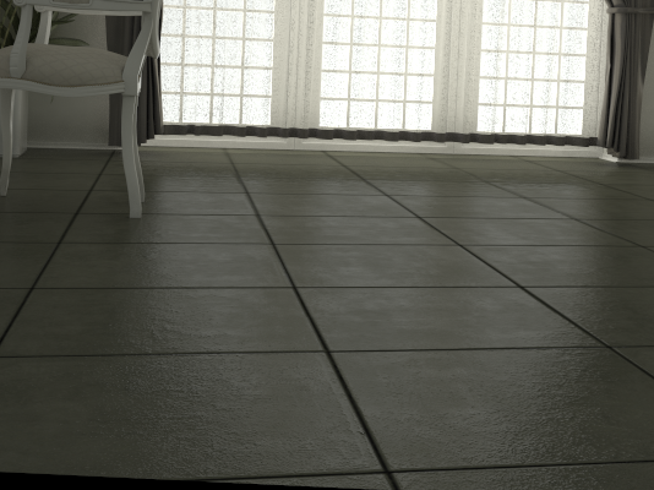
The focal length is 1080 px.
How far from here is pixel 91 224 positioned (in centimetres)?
357

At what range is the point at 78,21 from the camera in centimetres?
604

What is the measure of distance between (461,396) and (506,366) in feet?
0.70

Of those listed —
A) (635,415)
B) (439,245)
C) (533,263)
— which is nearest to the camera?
(635,415)

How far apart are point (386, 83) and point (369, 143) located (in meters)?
0.48

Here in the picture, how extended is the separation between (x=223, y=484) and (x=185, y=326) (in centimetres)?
61

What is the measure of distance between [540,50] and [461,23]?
522 millimetres

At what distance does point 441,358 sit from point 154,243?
1.38 m

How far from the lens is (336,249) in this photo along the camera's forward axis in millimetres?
3266

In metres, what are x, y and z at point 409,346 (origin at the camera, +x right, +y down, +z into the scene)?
(0.17, 0.20, 2.21)

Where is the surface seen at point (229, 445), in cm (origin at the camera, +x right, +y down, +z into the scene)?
(-14, 29, 164)

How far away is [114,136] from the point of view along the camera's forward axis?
5.97 metres

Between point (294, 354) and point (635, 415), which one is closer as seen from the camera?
point (635, 415)

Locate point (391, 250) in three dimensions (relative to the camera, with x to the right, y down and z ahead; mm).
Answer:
(194, 17, 3273)

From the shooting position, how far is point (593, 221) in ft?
13.2

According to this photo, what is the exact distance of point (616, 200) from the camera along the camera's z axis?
468 cm

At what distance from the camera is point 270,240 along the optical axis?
3.38m

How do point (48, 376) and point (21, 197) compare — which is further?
point (21, 197)

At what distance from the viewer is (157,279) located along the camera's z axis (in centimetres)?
276

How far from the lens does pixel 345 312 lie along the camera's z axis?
247cm

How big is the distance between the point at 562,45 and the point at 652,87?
67 cm

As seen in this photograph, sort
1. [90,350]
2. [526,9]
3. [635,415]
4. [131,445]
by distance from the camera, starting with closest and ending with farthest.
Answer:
[131,445] → [635,415] → [90,350] → [526,9]

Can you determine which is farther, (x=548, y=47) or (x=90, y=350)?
(x=548, y=47)
